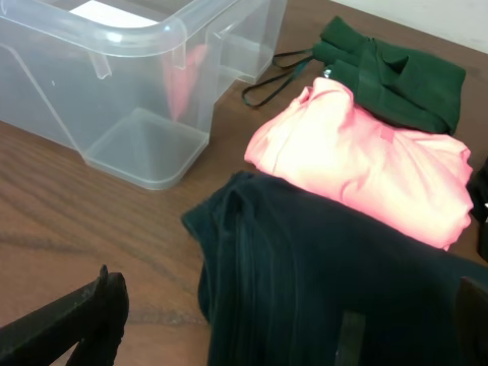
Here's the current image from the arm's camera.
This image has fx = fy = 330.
**Question:** Please report the distance between the fingertips and the dark garment at pixel [311, 268]. [centimetres] No need to be exact.
**Answer:** 9cm.

**Question:** How much up or down, in end-effector terms, separates the jaws' aim from the container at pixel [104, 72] in centimetres? No need to be exact.
**Answer:** Up: 5cm.

**Question:** Project the fingertip-to-container vector onto the approach axis: how long is it in centimetres? No need to be exact.
**Answer:** 11cm.

**Question:** How far across, left or right, is the container from the jaws in centimetres? No need to be exact.
**Answer:** Left: 10cm.

